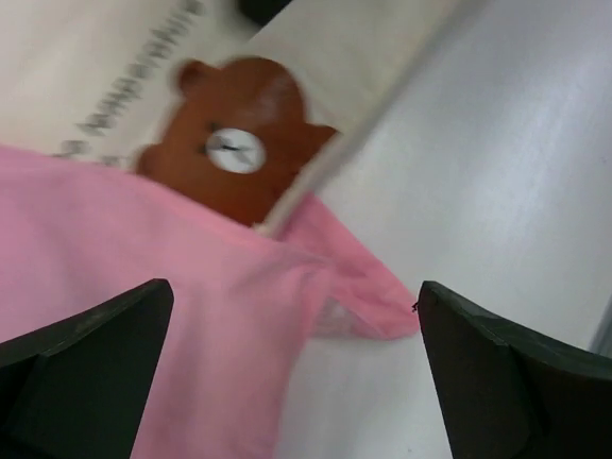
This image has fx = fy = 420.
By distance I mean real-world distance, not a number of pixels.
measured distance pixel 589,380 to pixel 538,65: 280 mm
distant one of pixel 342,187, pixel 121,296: Pixel 342,187
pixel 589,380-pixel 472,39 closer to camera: Pixel 589,380
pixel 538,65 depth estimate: 278 mm
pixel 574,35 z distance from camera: 276 mm
